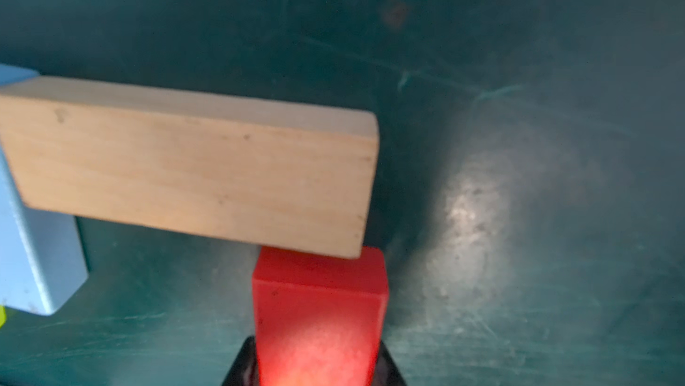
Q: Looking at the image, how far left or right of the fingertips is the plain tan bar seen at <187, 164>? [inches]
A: left: 1.0 inches
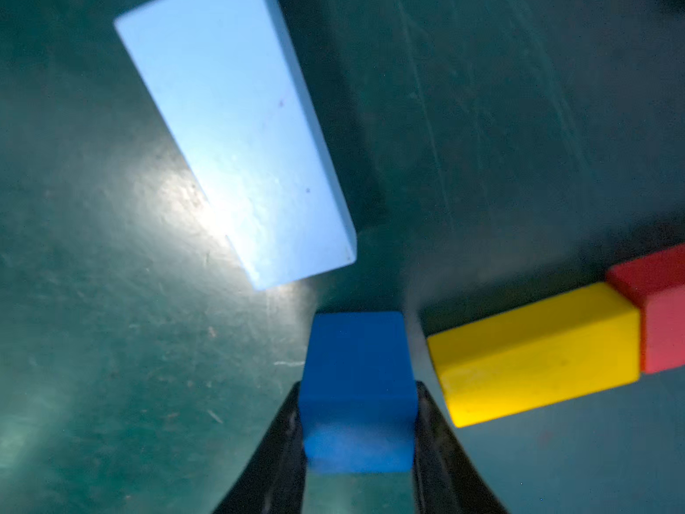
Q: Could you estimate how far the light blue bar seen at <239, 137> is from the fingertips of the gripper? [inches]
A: roughly 3.3 inches
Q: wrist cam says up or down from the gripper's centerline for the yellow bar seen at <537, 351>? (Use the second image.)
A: up
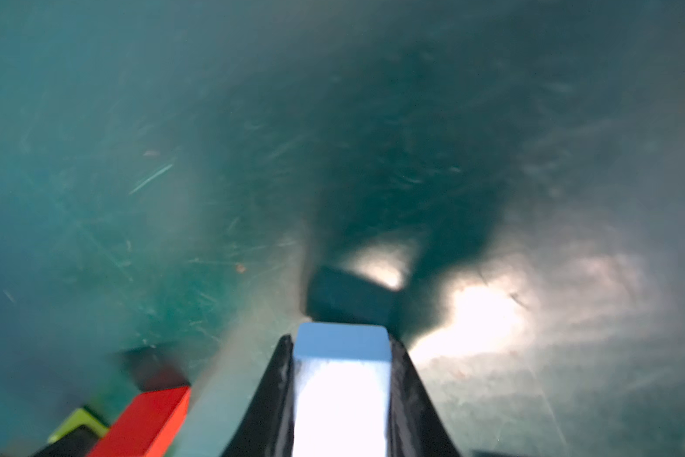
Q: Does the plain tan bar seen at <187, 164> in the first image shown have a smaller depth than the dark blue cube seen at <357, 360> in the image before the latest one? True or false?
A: true
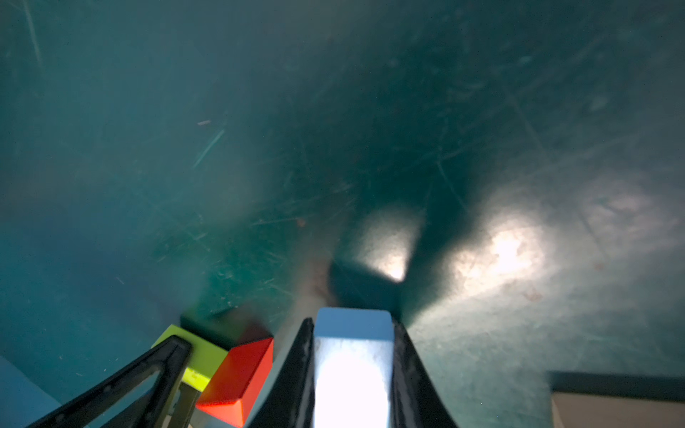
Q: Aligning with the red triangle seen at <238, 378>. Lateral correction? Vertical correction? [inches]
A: left: 2.1 inches and down: 1.1 inches
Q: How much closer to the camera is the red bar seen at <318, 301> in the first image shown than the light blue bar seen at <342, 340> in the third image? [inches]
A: 0.8 inches
